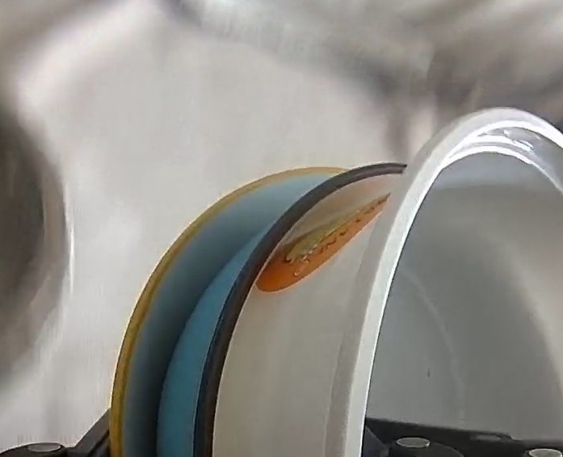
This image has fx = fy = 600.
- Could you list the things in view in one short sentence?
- There is a light blue dish with a yellow rim, a cream dish with a dark rim, a white bowl-like container, and black gripper parts at the bottom edge, all against a blurry greyish surface.
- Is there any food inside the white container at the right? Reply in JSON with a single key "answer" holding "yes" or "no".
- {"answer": "no"}
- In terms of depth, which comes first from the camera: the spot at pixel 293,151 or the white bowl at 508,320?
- the white bowl at 508,320
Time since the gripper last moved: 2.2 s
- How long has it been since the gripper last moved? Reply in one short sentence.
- It has been 2.2 seconds since the gripper last moved.
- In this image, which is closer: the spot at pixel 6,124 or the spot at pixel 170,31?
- the spot at pixel 6,124
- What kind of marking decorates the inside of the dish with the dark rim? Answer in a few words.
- An orange and yellowish painted design
